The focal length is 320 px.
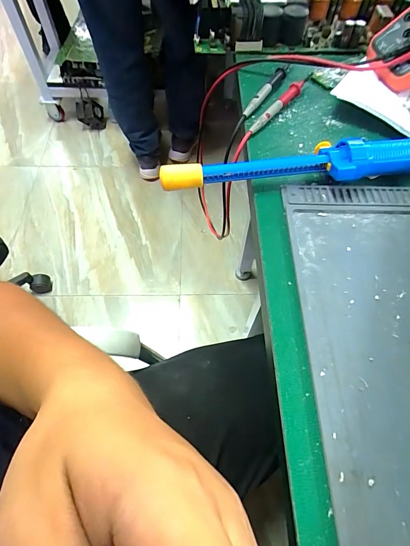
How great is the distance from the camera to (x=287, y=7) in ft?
1.287

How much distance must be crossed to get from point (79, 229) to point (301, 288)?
1.164 meters

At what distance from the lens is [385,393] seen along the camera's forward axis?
0.193 metres

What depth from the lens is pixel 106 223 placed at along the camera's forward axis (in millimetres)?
1226

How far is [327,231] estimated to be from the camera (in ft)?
0.836

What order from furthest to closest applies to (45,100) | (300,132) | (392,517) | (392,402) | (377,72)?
(45,100) > (377,72) > (300,132) > (392,402) > (392,517)

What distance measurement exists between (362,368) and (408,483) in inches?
2.39

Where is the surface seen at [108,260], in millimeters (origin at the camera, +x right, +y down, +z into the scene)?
(-343, -46, 1147)

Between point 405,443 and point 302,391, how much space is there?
0.196 feet

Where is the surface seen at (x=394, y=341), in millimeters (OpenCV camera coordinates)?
(124, 44, 210)

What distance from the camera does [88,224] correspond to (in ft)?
4.074

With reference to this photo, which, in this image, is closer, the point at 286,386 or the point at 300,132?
the point at 286,386

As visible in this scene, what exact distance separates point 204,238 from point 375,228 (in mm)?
964

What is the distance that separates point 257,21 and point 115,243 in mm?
904

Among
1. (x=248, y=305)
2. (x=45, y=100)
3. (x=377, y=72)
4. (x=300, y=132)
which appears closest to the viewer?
(x=300, y=132)

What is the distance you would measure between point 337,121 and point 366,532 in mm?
340

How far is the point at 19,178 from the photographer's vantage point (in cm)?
137.5

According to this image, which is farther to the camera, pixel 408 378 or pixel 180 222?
pixel 180 222

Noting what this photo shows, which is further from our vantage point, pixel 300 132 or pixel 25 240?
pixel 25 240

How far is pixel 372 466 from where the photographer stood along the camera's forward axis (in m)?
0.173

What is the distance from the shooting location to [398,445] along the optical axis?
17.8 centimetres

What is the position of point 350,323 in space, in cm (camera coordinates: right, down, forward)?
(9.6, 3.3, 21.4)

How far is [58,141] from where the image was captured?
145.6 centimetres
